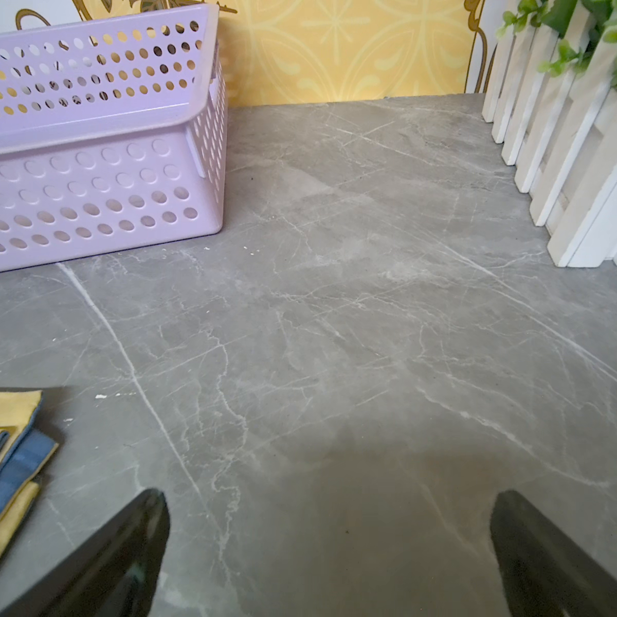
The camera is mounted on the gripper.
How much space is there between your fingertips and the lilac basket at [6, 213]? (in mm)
It measures 265 mm.
